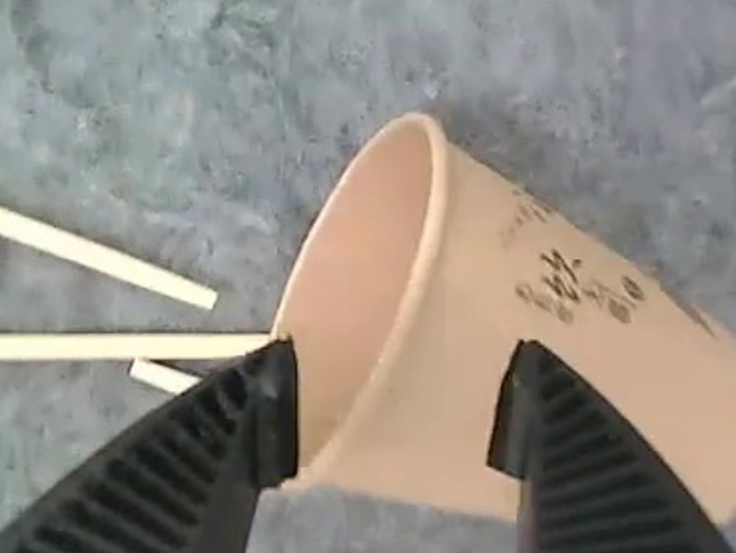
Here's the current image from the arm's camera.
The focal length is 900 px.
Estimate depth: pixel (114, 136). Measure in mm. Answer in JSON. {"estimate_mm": 204}
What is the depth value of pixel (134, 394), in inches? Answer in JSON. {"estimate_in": 8.5}
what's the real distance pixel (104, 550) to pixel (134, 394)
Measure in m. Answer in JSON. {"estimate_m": 0.128}
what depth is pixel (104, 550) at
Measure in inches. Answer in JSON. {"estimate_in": 3.6}
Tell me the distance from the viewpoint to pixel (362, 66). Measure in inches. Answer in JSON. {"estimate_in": 8.2}
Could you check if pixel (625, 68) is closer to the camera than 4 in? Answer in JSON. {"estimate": false}
